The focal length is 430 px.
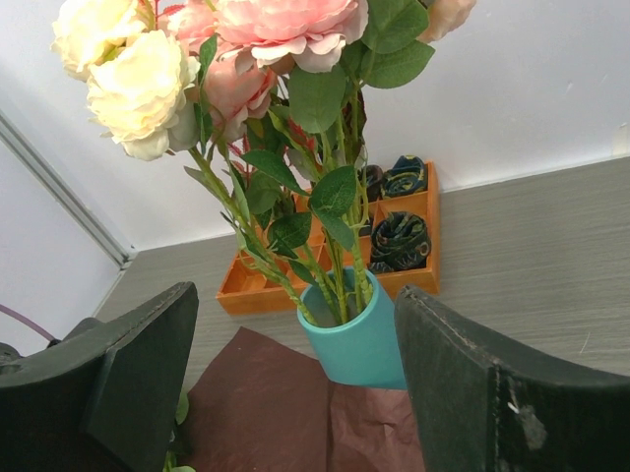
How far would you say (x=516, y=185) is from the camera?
2.229 feet

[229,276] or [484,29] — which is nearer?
[484,29]

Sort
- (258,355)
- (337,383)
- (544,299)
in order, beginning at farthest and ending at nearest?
(258,355)
(544,299)
(337,383)

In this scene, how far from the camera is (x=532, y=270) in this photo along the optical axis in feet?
1.795

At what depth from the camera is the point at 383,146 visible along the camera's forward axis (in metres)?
0.732

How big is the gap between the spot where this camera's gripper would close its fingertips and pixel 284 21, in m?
0.127

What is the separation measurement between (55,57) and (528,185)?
83.6cm

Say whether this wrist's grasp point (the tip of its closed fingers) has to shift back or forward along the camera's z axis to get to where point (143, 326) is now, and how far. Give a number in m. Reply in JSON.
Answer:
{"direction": "back", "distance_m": 0.050}

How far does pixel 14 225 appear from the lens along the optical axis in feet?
2.768

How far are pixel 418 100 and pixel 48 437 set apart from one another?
68.4 centimetres

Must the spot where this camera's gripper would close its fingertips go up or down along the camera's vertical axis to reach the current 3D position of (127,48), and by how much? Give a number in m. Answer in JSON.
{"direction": "up", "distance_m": 0.119}

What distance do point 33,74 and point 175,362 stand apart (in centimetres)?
88.2

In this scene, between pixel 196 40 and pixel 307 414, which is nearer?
pixel 196 40

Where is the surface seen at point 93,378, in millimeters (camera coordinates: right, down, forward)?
(-40, 26, 75)

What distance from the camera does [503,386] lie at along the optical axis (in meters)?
0.072

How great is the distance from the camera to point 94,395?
0.248 ft

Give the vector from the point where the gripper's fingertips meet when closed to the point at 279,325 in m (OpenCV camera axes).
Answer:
(-0.047, 0.118, 0.498)

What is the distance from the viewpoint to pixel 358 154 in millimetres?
287

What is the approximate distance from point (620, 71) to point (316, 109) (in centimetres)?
56.0

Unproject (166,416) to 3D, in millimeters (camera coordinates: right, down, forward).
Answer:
(-41, 50, 116)

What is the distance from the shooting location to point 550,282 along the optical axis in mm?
523

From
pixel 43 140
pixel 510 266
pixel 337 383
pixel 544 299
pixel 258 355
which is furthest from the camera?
pixel 43 140

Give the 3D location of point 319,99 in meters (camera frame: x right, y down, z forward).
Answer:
(0.002, -0.075, 0.236)

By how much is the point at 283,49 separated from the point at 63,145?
85.6cm

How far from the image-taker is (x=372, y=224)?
0.675 m

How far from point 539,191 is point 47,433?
0.706 meters

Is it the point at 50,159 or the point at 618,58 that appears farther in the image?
the point at 50,159
